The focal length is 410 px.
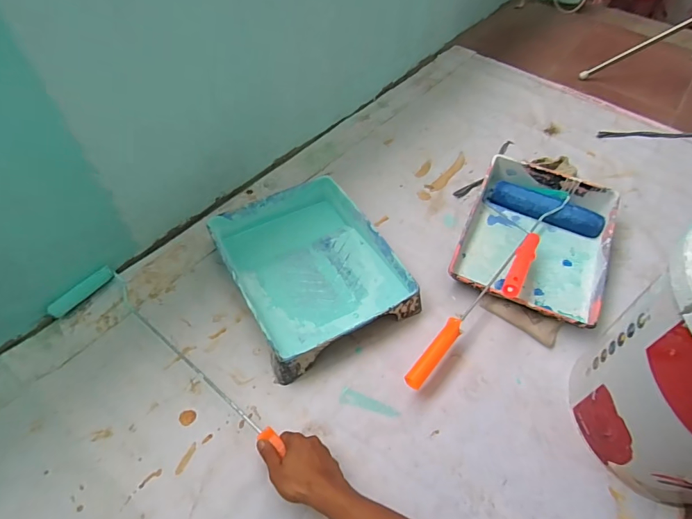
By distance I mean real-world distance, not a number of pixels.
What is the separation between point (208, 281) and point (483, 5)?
3.967 ft

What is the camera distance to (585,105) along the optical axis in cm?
110.1

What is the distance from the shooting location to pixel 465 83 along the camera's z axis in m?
1.17

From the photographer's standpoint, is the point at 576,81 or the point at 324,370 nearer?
the point at 324,370

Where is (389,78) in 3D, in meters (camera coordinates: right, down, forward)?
(0.123, -0.502, 1.142)

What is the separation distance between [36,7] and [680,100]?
1.48m

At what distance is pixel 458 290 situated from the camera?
2.517 feet

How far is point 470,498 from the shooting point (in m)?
0.57

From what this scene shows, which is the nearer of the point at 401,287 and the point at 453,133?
the point at 401,287

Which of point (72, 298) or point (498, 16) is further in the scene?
point (498, 16)

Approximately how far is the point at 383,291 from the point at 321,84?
0.52m

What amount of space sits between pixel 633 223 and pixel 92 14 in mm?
1045

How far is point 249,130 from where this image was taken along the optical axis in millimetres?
875

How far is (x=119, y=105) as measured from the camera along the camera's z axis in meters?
0.65

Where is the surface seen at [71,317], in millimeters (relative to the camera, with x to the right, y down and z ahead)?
(-468, 100, 736)

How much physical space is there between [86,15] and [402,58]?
79.1 centimetres

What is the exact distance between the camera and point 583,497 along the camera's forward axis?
22.18 inches

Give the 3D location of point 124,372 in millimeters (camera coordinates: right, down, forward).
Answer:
(-349, 178, 676)

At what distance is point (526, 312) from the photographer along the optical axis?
72.7cm

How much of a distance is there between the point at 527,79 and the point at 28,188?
3.973 ft

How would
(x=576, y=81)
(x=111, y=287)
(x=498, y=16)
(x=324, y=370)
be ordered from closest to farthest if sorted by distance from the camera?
(x=324, y=370)
(x=111, y=287)
(x=576, y=81)
(x=498, y=16)

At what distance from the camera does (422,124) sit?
1076 mm

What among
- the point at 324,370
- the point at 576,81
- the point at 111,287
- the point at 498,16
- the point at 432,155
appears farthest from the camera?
the point at 498,16
